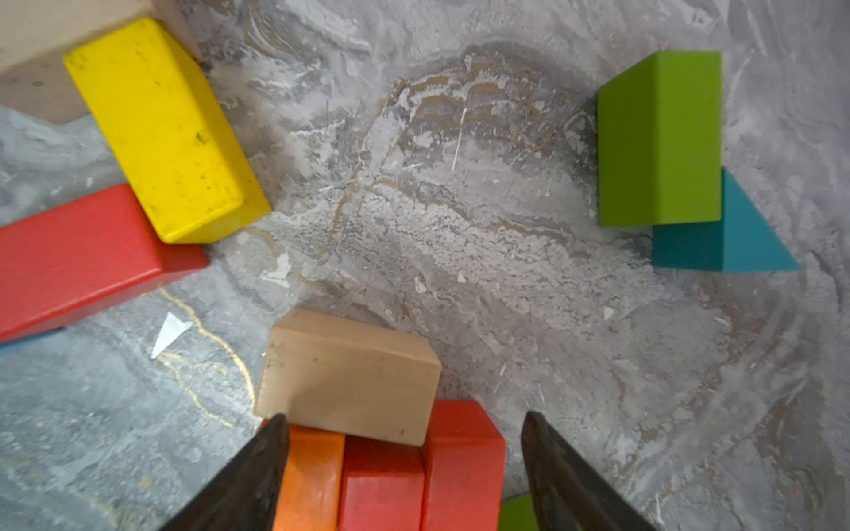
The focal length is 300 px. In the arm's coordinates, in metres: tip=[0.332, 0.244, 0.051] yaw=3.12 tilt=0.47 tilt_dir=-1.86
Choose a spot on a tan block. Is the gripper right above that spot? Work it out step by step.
Tan block: at (349, 375)
Where the gripper would land: (404, 409)
Error right in the picture ≈ -0.020 m
Error up in the picture ≈ 0.013 m
Picture right, in the arm's axes = (cos(yaw), sin(yaw)) = (cos(3.12), sin(3.12)) = (-1.000, 0.022)
Picture up, in the arm's axes = (-sin(yaw), cos(yaw)) = (-0.022, -1.000)
Move = error right × picture right + error up × picture up = -0.020 × (-1.000, 0.022) + 0.013 × (-0.022, -1.000) = (0.020, -0.013) m
New position = tip + move = (0.332, 0.244) + (0.020, -0.013) = (0.352, 0.231) m
Distance to move = √(0.020² + (-0.013)²) = 0.024 m
Lined up (within 0.02 m)? 0.024 ≥ 0.02, so no
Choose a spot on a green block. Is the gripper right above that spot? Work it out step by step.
Green block: at (659, 105)
Where the gripper would land: (404, 409)
Error right in the picture ≈ 0.095 m
Error up in the picture ≈ 0.105 m
Picture right, in the arm's axes = (cos(yaw), sin(yaw)) = (cos(3.12), sin(3.12)) = (-1.000, 0.022)
Picture up, in the arm's axes = (-sin(yaw), cos(yaw)) = (-0.022, -1.000)
Move = error right × picture right + error up × picture up = 0.095 × (-1.000, 0.022) + 0.105 × (-0.022, -1.000) = (-0.097, -0.103) m
New position = tip + move = (0.332, 0.244) + (-0.097, -0.103) = (0.235, 0.141) m
Distance to move = √((-0.097)² + (-0.103)²) = 0.141 m
Lined up (within 0.02 m)? 0.141 ≥ 0.02, so no
